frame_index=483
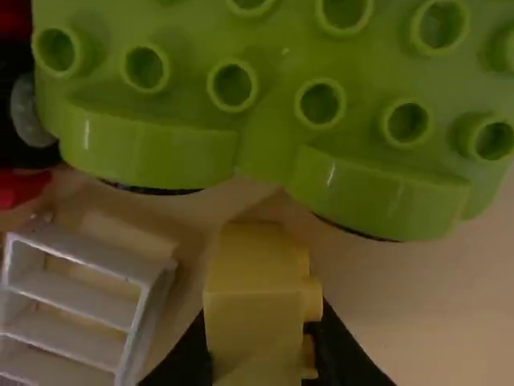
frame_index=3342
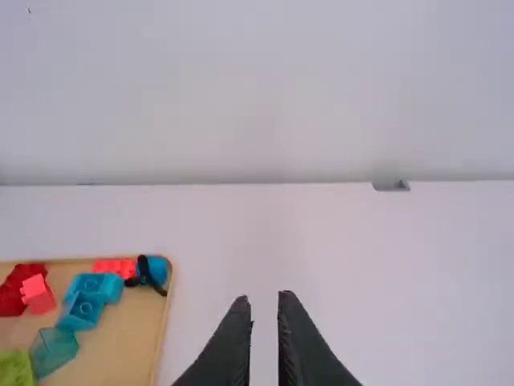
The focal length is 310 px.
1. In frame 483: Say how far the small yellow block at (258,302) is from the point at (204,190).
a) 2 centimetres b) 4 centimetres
b
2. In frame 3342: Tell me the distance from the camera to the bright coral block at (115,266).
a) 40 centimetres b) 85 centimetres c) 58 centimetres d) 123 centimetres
a
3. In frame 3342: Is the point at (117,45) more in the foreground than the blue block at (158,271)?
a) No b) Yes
a
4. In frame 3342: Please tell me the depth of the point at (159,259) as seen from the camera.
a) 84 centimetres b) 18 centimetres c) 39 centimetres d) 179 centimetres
c
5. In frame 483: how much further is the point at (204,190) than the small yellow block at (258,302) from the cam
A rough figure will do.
3 centimetres
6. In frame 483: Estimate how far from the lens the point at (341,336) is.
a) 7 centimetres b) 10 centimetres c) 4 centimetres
a
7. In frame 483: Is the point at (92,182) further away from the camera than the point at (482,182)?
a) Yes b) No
a
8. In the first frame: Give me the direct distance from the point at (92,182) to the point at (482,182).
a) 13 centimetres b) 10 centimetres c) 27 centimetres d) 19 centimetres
b
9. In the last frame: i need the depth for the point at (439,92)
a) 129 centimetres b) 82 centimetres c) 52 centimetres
c
